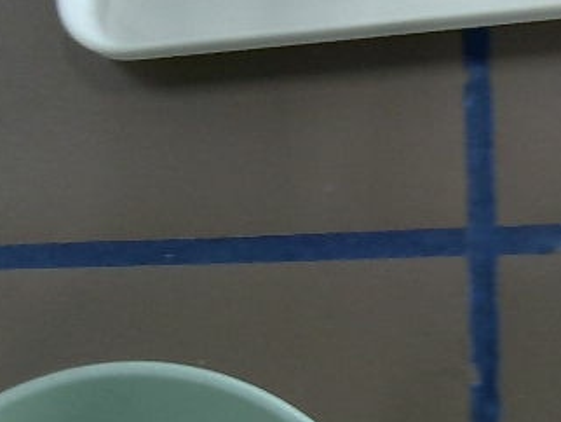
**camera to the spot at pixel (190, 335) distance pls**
0.288 m

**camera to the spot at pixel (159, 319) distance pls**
0.295 m

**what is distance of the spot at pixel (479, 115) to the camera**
0.275 m

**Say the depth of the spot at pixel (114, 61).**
0.338 m

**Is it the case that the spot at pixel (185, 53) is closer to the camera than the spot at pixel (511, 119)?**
Nope

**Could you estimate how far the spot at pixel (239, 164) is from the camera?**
0.303 m

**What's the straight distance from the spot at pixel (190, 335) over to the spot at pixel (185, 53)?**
0.106 m

